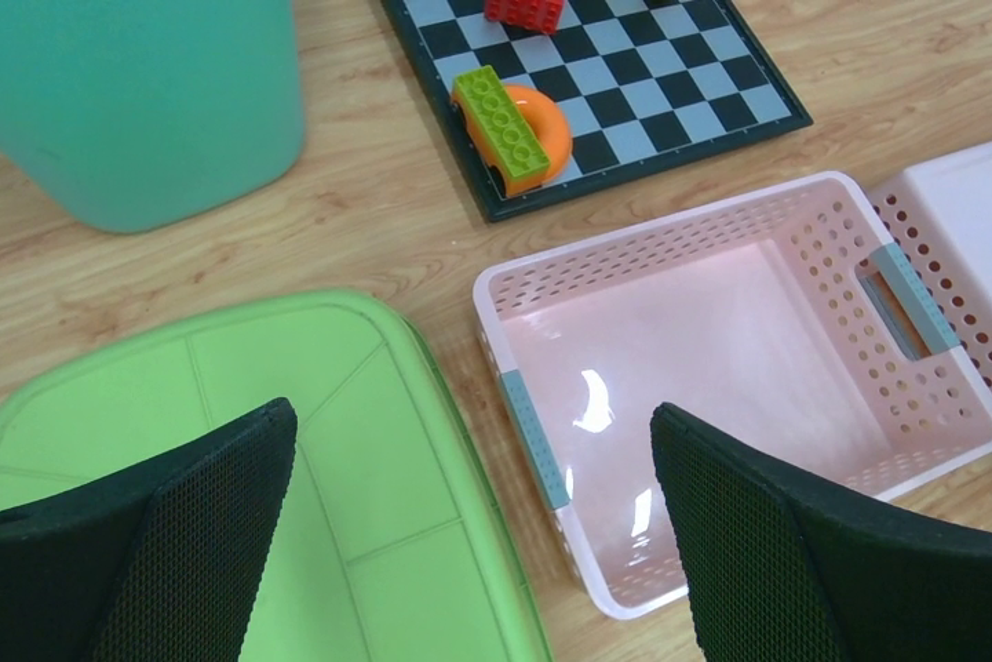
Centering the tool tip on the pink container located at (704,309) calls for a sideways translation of 177 mm to the right.
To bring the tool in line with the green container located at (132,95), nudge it left.
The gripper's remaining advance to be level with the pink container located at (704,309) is 237 mm.
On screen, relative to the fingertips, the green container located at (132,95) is higher.
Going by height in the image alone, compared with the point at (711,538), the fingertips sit higher.
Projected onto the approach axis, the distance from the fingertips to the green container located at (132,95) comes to 209 mm.
